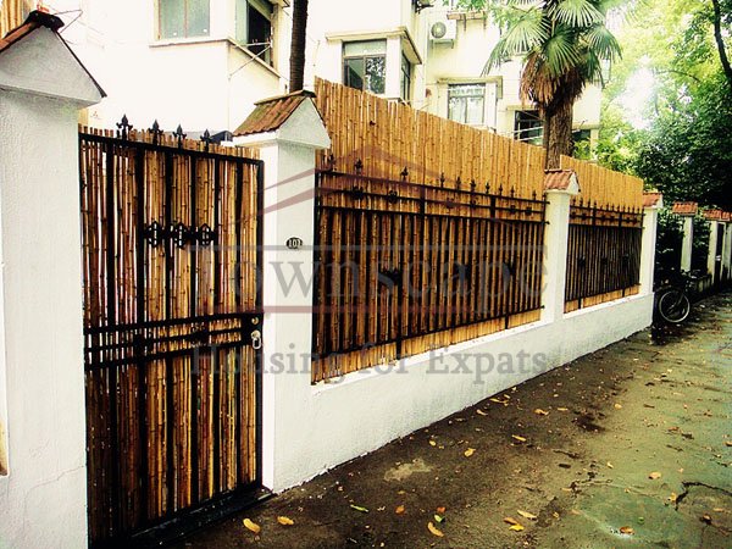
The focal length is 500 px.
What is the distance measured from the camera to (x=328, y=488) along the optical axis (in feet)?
12.3

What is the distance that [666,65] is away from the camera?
81.6ft

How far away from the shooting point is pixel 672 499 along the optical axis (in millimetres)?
3748

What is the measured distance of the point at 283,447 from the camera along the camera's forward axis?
3.62 meters

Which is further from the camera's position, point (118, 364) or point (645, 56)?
point (645, 56)

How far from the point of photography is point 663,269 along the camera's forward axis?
12.2 m

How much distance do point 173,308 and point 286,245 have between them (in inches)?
34.2

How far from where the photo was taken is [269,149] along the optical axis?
11.4 feet

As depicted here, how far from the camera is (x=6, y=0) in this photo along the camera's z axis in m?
2.45

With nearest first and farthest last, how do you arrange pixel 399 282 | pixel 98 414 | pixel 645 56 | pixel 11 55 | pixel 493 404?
pixel 11 55 < pixel 98 414 < pixel 399 282 < pixel 493 404 < pixel 645 56

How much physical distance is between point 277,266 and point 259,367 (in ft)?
2.46

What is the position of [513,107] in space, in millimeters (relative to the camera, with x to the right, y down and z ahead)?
(5659, -6410, 19156)

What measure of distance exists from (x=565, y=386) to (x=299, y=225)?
449 cm

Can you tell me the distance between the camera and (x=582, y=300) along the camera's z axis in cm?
799

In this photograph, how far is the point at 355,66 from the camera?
13898 mm

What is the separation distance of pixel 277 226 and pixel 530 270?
4220 mm

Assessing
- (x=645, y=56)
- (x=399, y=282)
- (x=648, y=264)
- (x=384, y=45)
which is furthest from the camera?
(x=645, y=56)

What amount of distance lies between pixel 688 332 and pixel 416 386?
797 cm

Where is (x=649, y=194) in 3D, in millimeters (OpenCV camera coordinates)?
(5691, -1603, 9984)

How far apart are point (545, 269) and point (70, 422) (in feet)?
19.7

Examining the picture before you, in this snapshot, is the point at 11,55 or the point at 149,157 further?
the point at 149,157

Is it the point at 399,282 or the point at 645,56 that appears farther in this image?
the point at 645,56

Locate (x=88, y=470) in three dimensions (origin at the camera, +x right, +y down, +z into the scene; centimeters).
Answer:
(-155, 109, 278)
